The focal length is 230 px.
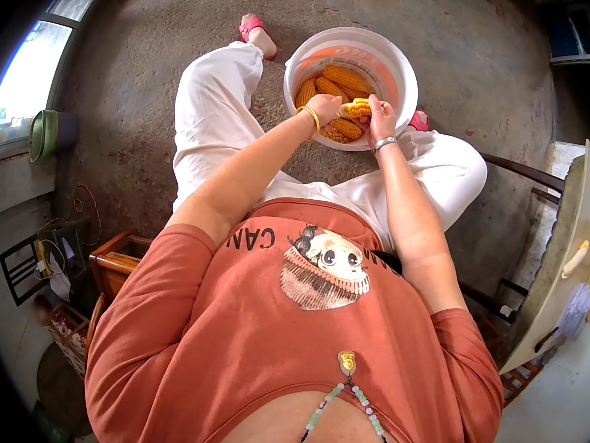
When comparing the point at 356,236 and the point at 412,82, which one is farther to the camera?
the point at 412,82

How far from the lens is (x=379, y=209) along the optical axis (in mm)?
416

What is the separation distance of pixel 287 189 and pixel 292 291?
206 millimetres

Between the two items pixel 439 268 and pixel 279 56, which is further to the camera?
pixel 279 56

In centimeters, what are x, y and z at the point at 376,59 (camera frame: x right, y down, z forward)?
(20.6, -44.3, 47.2)

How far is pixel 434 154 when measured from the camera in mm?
396

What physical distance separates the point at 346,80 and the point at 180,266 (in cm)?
67.0

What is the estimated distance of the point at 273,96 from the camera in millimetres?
731

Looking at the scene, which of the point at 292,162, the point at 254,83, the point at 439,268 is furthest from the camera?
the point at 292,162

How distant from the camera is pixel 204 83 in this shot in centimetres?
34.5

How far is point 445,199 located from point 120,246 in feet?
3.861

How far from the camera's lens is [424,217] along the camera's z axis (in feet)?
1.077

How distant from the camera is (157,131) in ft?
2.436

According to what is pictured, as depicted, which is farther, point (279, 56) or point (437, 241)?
point (279, 56)

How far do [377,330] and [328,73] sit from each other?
0.681 meters

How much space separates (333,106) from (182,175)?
316 millimetres

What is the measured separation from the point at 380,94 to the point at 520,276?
5.123ft

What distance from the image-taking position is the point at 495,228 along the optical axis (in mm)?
919

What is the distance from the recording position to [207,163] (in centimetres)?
38.5

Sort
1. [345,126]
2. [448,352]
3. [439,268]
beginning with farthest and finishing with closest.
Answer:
[345,126] > [439,268] > [448,352]

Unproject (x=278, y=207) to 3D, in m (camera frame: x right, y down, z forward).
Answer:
(-0.024, -0.020, 0.326)

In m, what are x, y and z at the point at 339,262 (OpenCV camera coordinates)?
(0.047, 0.043, 0.235)

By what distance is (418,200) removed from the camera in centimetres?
34.4
